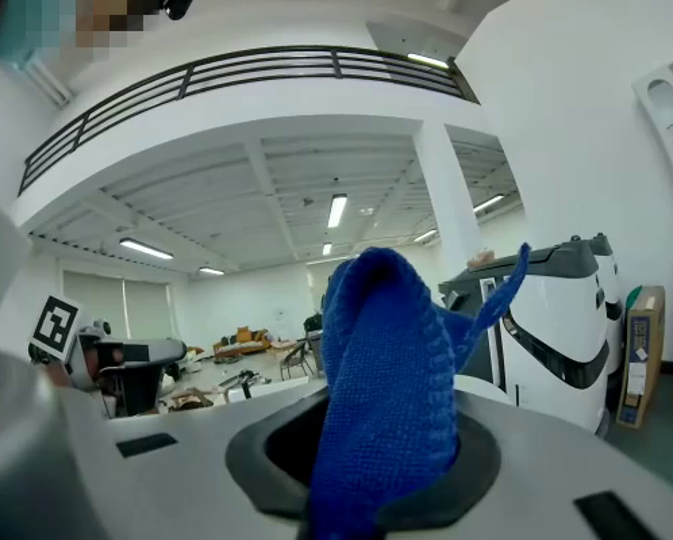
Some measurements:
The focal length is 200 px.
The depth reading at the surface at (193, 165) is 182 centimeters.
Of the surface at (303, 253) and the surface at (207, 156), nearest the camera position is the surface at (207, 156).
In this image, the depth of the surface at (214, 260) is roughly 472 centimeters.
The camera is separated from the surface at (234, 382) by 346 centimeters.
